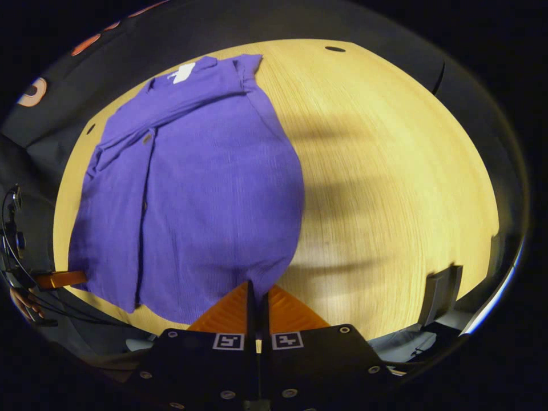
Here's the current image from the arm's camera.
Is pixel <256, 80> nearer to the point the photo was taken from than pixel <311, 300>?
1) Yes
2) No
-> 2)
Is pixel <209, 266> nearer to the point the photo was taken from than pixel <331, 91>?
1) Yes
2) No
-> 1)
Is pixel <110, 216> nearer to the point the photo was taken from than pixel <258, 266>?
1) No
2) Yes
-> 1)
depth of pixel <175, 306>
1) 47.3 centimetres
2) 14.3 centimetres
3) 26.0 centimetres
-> 2)
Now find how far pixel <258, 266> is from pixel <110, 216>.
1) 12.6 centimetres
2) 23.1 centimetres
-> 2)
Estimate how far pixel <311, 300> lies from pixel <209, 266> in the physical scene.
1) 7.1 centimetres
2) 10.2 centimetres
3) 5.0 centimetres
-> 2)
